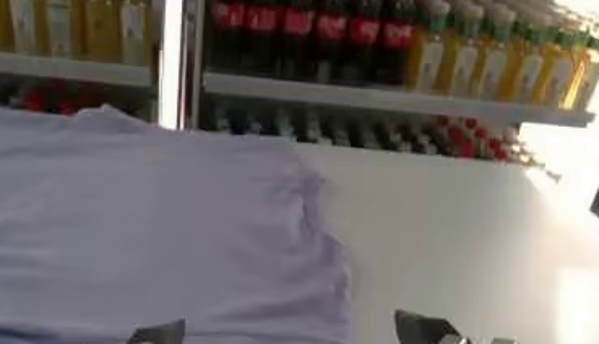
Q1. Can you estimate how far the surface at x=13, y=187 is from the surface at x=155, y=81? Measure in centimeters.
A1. 64.3 centimeters

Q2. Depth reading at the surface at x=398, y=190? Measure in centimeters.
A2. 56.3 centimeters

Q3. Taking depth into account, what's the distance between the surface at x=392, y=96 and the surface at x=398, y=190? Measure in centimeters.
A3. 64.0 centimeters

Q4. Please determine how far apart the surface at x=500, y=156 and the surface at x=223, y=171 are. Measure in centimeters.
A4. 91.4 centimeters

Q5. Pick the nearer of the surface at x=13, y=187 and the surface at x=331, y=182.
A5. The surface at x=13, y=187

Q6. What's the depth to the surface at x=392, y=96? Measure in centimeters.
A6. 117.0 centimeters

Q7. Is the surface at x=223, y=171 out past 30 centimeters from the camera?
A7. Yes

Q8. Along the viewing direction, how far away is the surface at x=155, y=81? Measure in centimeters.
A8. 106.9 centimeters

